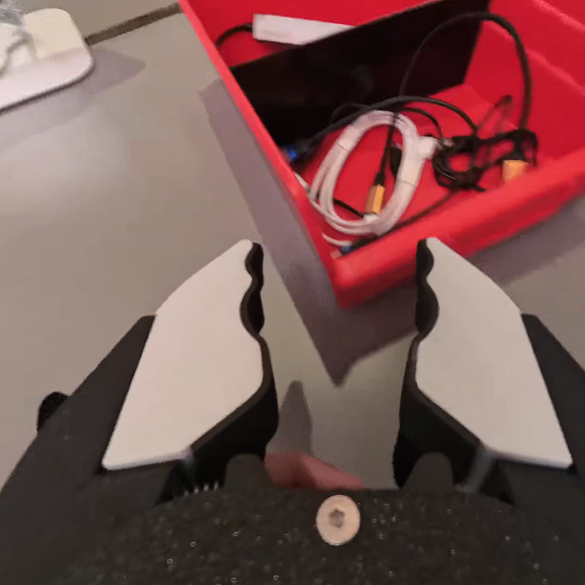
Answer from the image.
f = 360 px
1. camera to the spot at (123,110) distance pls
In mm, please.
340
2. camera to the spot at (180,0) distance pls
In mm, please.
209
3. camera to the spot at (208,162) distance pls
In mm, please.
292
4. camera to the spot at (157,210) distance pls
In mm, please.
278
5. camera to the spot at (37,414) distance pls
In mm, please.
221
